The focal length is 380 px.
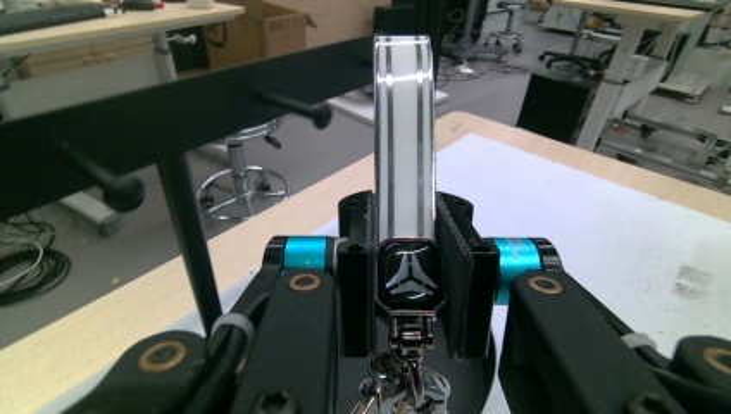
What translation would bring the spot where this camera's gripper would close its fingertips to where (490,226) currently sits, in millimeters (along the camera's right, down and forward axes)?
(119, 13, 272)

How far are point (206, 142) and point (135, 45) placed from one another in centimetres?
181.8

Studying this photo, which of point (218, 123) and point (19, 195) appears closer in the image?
point (19, 195)

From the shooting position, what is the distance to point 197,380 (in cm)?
5.2

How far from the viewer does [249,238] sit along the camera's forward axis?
14.98 inches

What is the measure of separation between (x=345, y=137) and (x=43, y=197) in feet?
6.399

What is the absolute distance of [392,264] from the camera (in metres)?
0.087

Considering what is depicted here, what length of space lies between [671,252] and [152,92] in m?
0.452

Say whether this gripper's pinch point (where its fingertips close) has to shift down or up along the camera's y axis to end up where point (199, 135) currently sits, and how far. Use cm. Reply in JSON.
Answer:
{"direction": "up", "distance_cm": 3.4}

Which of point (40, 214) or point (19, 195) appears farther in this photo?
point (40, 214)

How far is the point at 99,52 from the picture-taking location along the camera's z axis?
1.483m

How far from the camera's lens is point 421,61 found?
0.317ft

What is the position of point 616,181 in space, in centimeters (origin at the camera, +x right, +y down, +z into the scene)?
(34.3, -3.4, 50.9)

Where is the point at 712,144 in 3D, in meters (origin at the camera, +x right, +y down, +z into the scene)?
(1.729, -0.314, 1.851)

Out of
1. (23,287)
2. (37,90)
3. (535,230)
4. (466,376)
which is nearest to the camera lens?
(466,376)

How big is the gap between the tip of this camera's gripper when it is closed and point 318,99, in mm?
91

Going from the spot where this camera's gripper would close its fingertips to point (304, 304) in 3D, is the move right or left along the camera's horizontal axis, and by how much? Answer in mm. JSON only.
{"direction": "left", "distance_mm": 20}

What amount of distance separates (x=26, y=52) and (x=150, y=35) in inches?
29.91

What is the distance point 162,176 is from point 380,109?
0.096 metres

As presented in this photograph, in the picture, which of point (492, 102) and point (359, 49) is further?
point (492, 102)

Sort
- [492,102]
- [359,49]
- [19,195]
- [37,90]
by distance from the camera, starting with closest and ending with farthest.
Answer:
[19,195] < [359,49] < [37,90] < [492,102]

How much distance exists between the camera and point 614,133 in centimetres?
211.3

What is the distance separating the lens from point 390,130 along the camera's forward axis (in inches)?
3.78

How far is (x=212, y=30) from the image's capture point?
80.65 inches

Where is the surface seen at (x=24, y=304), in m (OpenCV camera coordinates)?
(-1.018, 0.291, 1.110)

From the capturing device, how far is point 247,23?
1888 millimetres

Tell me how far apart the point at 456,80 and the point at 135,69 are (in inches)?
86.89
